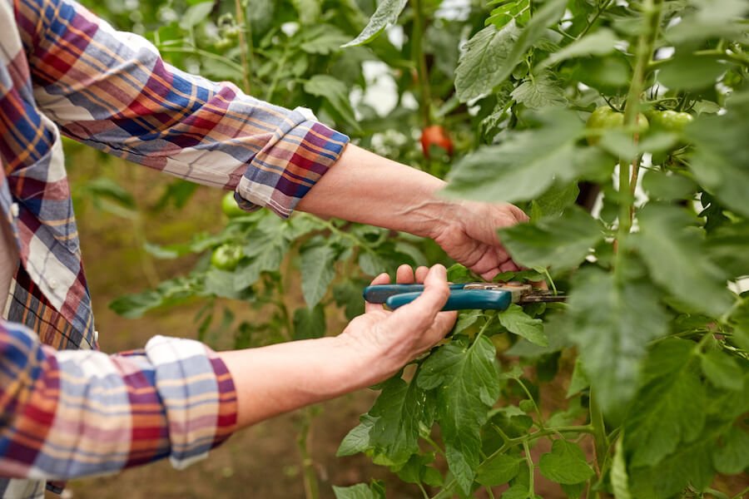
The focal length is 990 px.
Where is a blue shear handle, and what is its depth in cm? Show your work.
Location: (462, 299)
Opposite edges: (385, 301), (512, 299)
Span in pixels = sqrt((512 - 385)**2 + (301 - 299)**2) = 127 px
True span ~ 12.7 cm
Depth = focal length * true span / span in pixels = 990 * 12.7 / 127 = 99.0 cm
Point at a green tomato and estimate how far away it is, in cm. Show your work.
Location: (610, 122)
Opposite edges: (585, 124), (647, 120)
Span in pixels = sqrt((647 - 585)**2 + (124 - 120)**2) = 62 px
True span ~ 5.7 cm
Depth = focal length * true span / span in pixels = 990 * 5.7 / 62 = 91.0 cm
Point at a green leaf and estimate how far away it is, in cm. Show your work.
Location: (529, 163)
Opposite edges: (444, 191), (602, 151)
Span in pixels = sqrt((602 - 444)**2 + (191 - 151)**2) = 163 px
True span ~ 12.4 cm
Depth = focal length * true span / span in pixels = 990 * 12.4 / 163 = 75.3 cm
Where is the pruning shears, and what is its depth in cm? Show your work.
Location: (464, 295)
Opposite edges: (363, 293), (564, 297)
Span in pixels = sqrt((564 - 363)**2 + (297 - 293)**2) = 201 px
True span ~ 20.6 cm
Depth = focal length * true span / span in pixels = 990 * 20.6 / 201 = 101.5 cm
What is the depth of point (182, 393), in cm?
89.3
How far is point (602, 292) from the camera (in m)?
0.734
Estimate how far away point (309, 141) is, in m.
1.126
